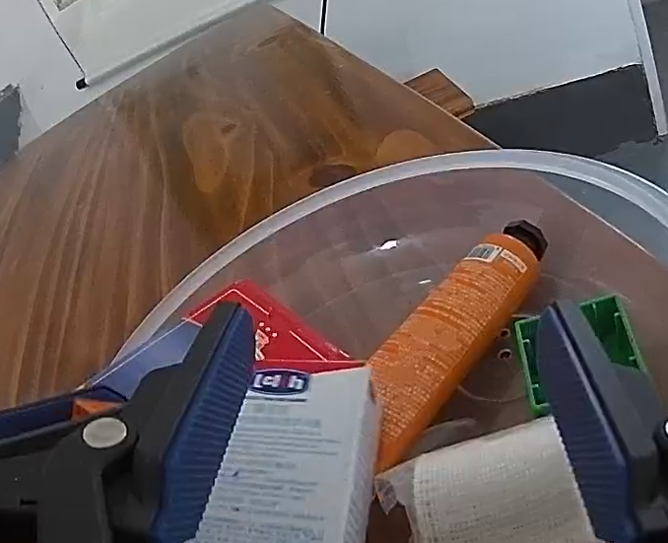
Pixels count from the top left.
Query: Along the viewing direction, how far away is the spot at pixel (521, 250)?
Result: 0.201 m.
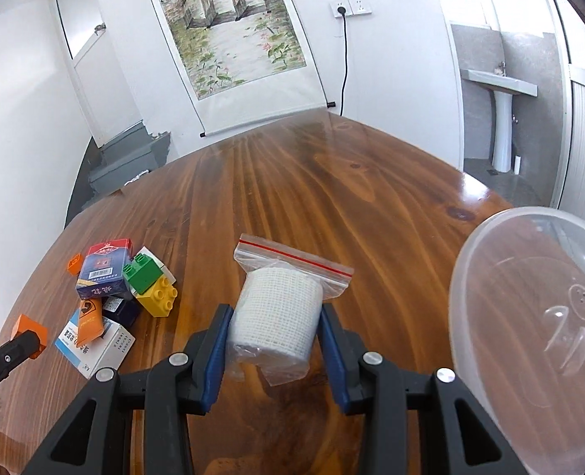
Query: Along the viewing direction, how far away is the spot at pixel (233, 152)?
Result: 0.573 m.
